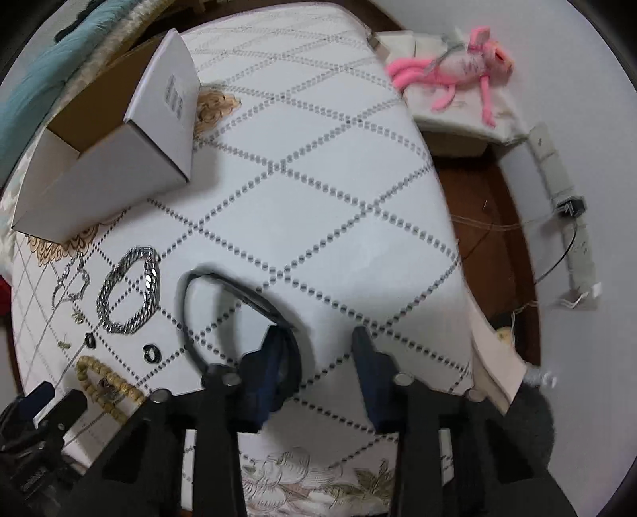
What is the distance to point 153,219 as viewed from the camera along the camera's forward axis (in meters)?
0.143

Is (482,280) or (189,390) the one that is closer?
(189,390)

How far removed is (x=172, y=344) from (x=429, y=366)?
0.156m

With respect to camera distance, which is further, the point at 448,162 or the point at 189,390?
the point at 448,162

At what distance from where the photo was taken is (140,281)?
13.7 cm

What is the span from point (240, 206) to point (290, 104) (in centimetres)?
8.9

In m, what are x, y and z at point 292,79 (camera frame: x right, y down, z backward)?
(-0.020, -0.158, -0.157)

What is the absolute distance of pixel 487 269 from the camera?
572 mm

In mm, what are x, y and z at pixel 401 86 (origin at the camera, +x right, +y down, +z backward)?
(198, -427, -429)

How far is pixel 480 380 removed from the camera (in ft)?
0.486

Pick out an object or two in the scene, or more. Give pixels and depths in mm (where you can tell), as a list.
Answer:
- white diamond-pattern cloth (319, 191): 141 mm
- pink plush toy (458, 72)
- black band (237, 291)

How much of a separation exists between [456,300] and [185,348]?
0.165 meters

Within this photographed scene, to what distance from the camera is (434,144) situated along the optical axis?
0.509 metres

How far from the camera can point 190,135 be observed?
0.143 metres

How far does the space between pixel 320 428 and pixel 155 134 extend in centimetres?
19.0

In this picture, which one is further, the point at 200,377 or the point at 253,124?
the point at 253,124

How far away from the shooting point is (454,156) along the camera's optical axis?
54.0 cm

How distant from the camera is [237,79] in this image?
16.0cm
